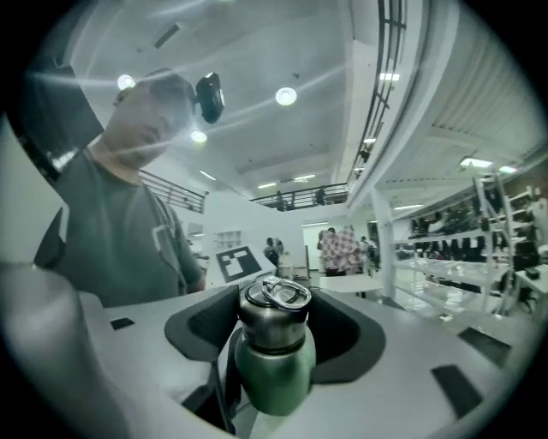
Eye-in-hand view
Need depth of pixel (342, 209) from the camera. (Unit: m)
Depth: 4.92 m.
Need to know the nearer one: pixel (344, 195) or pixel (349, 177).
Should be pixel (349, 177).
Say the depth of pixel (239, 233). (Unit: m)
It's about 4.18 m away.
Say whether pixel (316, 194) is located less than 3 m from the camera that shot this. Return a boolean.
false
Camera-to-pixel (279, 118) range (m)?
Depth: 3.75 m.
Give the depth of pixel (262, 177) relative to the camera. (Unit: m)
Its depth is about 7.36 m.
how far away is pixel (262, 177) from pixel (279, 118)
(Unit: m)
Roughly 3.83 m in a straight line.
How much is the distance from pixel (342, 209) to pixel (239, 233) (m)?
Roughly 4.11 m in a straight line.
